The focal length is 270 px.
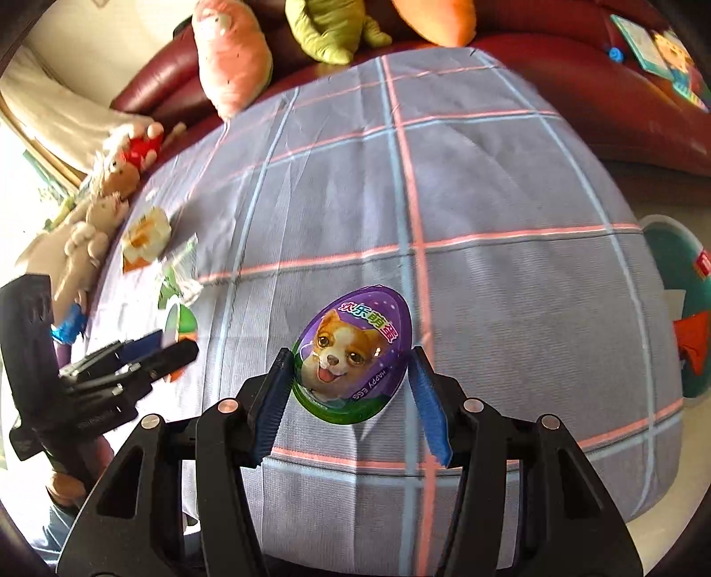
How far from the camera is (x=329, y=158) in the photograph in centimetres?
27.5

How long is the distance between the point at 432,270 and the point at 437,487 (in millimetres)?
142

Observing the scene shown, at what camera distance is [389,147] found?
0.25 m

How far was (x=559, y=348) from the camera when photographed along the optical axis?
129mm

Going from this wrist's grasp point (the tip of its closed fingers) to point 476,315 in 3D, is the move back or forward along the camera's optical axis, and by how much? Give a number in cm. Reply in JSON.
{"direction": "forward", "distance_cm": 2.9}

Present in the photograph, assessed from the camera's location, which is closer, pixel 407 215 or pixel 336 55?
pixel 407 215

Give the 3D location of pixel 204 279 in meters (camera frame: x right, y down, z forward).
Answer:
(-0.160, -0.007, 0.267)

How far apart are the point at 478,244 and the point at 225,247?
0.813 ft

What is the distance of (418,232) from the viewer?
0.20 m

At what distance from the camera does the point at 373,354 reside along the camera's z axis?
0.344 ft

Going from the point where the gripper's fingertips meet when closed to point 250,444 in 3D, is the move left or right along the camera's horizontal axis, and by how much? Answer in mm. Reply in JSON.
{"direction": "left", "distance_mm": 28}

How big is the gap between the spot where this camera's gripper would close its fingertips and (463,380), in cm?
7.0

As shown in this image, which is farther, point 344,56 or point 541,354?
point 344,56

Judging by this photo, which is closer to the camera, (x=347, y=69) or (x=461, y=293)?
(x=461, y=293)

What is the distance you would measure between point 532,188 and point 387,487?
0.24 meters

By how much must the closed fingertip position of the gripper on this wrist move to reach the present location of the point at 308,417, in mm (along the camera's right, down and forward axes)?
(-30, 53, 39)

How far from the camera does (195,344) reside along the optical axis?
0.16 metres

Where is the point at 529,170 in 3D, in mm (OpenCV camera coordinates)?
(154, -100, 184)

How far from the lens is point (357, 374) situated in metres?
0.10

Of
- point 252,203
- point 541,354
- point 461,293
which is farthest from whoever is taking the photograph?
point 252,203

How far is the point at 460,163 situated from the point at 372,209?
0.09m

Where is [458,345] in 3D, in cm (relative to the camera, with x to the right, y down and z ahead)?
(6.5, 3.6, 15.5)

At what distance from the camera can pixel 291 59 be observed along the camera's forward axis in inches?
25.72

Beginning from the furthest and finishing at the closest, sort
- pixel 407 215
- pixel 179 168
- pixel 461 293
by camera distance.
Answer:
pixel 179 168
pixel 407 215
pixel 461 293

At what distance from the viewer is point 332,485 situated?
14.2cm

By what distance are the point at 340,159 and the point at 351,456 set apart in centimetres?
27.1

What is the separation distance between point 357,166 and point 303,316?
0.16 metres
